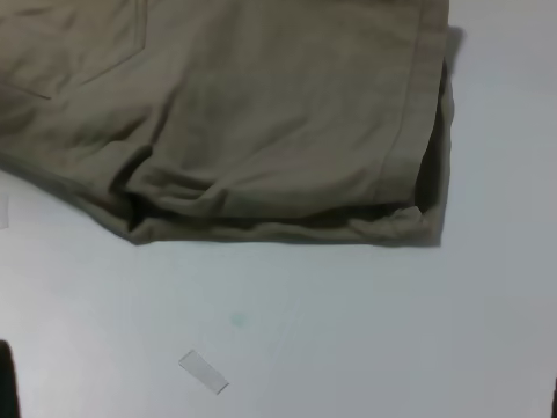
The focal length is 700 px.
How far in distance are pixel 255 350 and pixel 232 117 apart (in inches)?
6.85

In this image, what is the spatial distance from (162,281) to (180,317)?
0.028m

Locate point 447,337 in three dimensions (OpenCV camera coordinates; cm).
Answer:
(9.7, 7.4, 41.0)

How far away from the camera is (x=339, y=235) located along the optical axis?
0.448m

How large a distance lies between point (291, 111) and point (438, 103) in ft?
0.358

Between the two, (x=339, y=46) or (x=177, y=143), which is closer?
(x=177, y=143)

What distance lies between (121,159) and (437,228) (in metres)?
0.207

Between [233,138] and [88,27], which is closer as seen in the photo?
[233,138]

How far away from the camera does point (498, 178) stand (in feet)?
1.578

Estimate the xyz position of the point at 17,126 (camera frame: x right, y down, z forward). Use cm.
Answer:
(-17.9, -5.6, 48.3)

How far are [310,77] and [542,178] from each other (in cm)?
17.8

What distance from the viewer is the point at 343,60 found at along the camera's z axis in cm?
53.7

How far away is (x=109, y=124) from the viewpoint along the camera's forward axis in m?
0.475

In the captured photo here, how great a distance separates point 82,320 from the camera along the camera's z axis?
417mm

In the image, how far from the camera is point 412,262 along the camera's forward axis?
440mm

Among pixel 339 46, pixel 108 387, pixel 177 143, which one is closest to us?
pixel 108 387

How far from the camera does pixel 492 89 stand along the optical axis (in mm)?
532

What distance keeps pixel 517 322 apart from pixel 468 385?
0.168ft

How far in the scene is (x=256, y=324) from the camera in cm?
41.5

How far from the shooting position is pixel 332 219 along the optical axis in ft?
1.485

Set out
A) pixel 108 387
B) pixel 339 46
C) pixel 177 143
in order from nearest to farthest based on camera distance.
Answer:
pixel 108 387 < pixel 177 143 < pixel 339 46

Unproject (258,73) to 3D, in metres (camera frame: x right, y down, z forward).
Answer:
(-0.015, -0.102, 0.527)

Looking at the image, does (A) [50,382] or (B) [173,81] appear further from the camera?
(B) [173,81]
